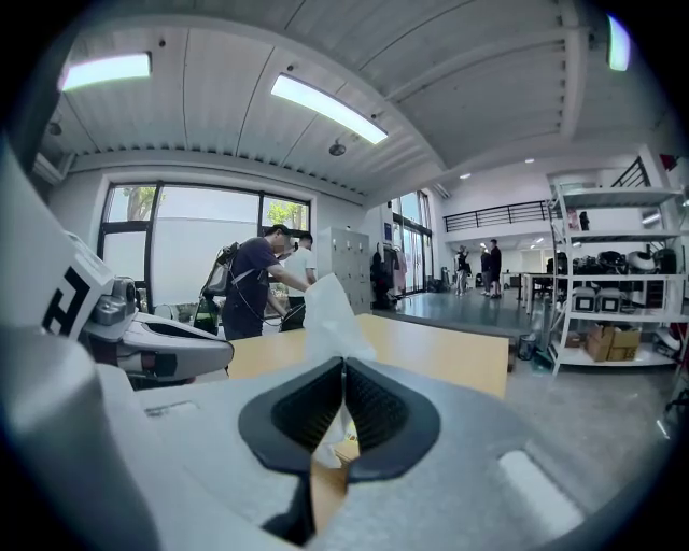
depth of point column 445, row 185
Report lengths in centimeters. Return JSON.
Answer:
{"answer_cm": 448.2}
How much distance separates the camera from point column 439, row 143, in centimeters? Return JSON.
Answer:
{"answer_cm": 163.6}
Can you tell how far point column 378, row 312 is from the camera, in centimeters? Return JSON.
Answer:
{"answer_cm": 324.4}
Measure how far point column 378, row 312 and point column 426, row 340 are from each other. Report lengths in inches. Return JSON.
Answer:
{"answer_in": 101.4}
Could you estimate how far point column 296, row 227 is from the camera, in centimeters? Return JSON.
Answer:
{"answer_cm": 272.5}
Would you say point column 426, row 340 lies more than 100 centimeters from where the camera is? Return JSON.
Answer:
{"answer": false}
